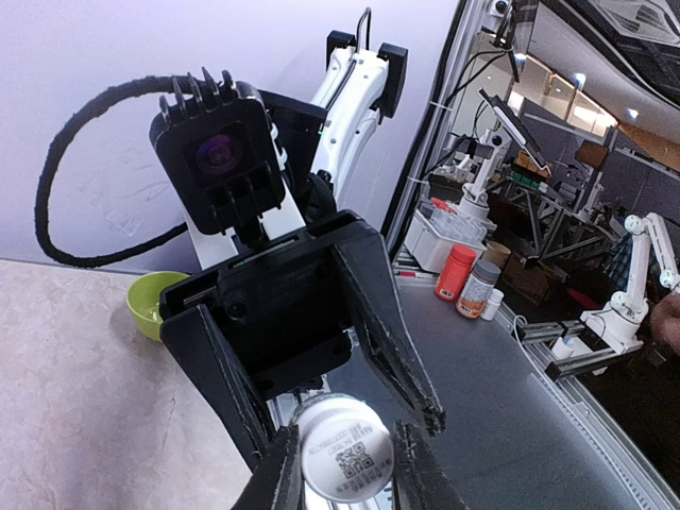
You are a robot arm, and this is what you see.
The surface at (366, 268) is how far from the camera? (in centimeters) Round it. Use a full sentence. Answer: Measured from the camera, the surface at (366, 268) is 14 centimeters away.
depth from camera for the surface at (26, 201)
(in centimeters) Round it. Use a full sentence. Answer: Looking through the camera, the surface at (26, 201) is about 48 centimeters away.
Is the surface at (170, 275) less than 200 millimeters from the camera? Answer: Nope
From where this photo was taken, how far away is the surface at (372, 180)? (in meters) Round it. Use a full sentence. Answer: The surface at (372, 180) lies at roughly 0.68 meters from the camera.
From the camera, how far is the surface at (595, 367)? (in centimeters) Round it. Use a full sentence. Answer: In camera coordinates, the surface at (595, 367) has a depth of 65 centimeters.
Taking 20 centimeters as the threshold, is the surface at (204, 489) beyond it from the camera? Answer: Yep
